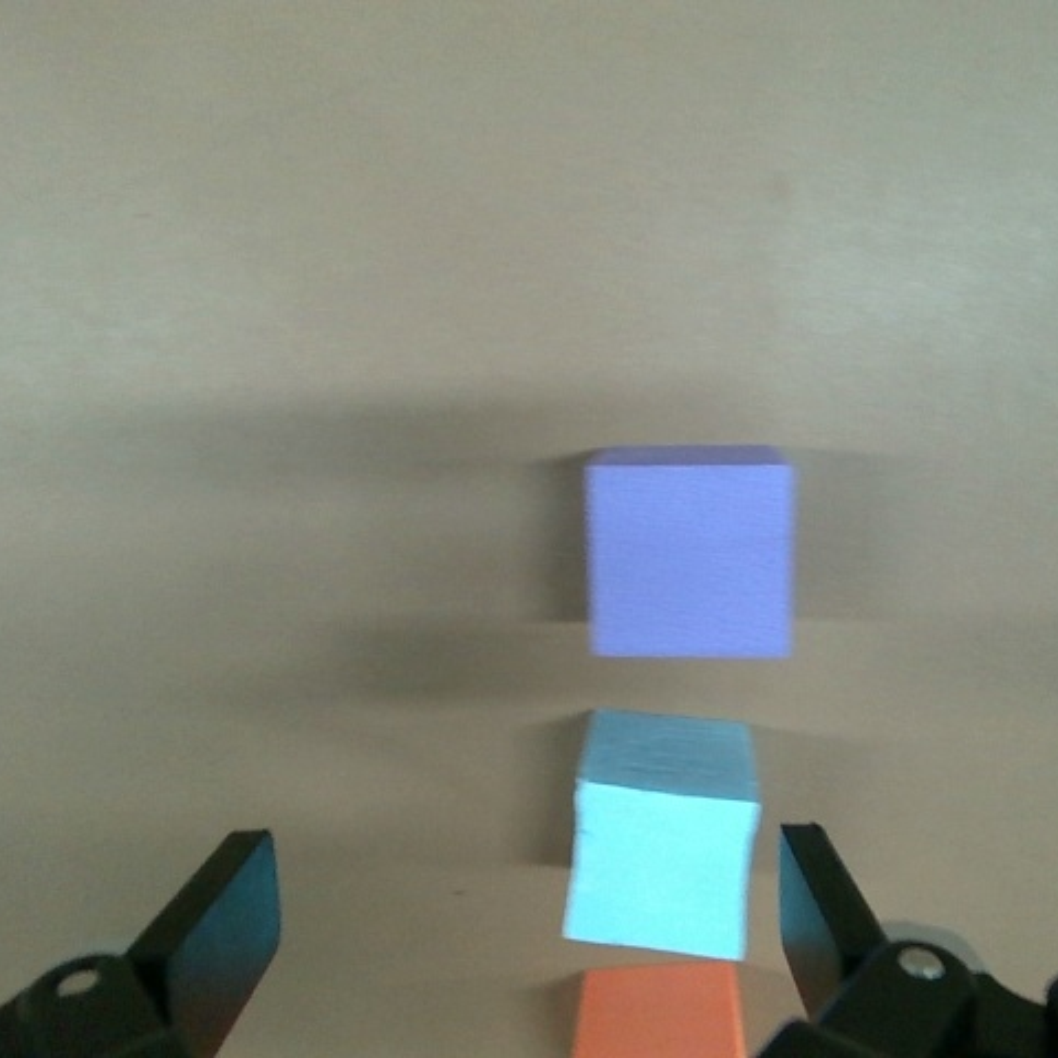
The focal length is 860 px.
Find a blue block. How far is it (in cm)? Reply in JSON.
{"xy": [664, 838], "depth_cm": 27.8}
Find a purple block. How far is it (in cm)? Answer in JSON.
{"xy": [691, 554], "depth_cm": 25.1}
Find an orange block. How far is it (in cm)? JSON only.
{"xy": [660, 1015], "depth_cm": 33.2}
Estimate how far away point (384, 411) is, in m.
0.315
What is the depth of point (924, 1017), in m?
0.094
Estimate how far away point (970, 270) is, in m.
0.284
